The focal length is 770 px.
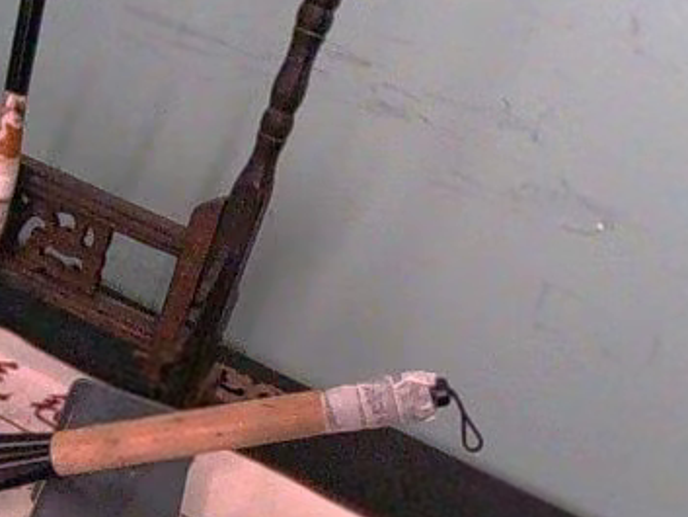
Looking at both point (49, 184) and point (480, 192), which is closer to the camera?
point (49, 184)

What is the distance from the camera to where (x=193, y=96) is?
16.74 inches

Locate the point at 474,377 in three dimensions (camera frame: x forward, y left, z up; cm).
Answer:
(42.9, -7.3, -6.7)

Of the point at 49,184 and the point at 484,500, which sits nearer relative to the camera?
the point at 49,184

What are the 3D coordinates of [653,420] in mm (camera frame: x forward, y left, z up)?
(408, -167, -87)

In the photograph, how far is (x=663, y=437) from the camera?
410 mm

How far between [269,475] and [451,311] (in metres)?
0.134

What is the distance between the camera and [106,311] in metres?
0.334

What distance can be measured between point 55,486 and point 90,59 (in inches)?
11.11

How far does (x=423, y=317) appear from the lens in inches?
16.79

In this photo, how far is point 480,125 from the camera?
388 mm

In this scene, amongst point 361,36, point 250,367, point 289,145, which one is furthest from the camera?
point 250,367

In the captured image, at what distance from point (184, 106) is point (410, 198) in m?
0.135

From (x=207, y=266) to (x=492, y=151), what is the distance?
0.535 feet

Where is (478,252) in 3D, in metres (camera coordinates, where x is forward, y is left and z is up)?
(0.407, -0.071, 0.003)

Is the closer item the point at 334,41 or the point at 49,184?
the point at 49,184

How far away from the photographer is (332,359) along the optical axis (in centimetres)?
44.9

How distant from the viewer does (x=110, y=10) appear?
1.392 ft

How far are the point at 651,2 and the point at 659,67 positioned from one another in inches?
1.12

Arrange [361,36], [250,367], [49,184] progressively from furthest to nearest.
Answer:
[250,367]
[361,36]
[49,184]

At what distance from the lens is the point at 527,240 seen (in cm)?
39.8

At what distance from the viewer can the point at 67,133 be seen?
45.4 centimetres

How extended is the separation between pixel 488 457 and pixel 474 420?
0.024 meters
